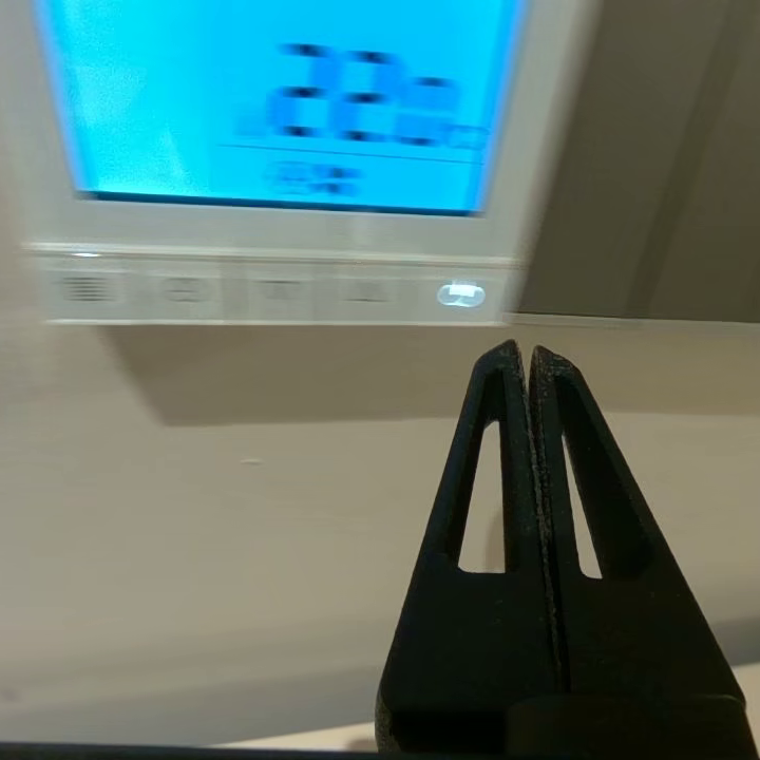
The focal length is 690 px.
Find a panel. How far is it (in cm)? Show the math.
Location: (279, 226)
Opposite edges: (16, 163), (550, 163)
Apparent span = 550 - 16 = 534 px
Real span ~ 8.8 cm
Distance = focal length * real span / apparent span = 690 * 8.8 / 534 = 11.4 cm
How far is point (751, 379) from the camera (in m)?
0.203
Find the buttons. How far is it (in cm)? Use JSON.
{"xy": [215, 290], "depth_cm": 12.7}
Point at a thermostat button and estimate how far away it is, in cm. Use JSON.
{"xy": [460, 293], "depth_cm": 14.0}
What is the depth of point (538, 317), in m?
0.150
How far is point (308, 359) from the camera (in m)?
0.163
